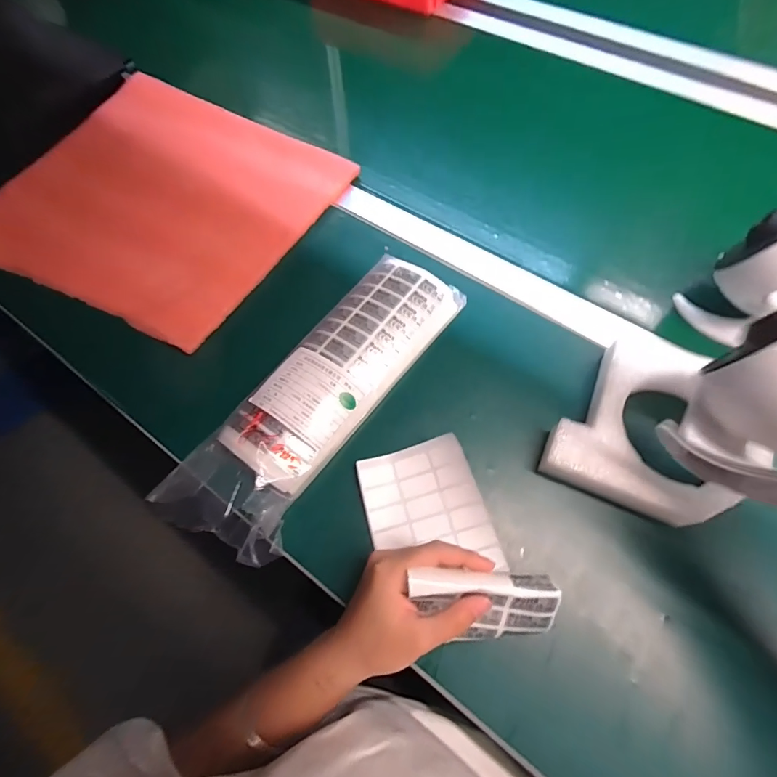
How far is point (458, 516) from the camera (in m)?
0.287
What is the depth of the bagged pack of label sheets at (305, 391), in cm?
40.7
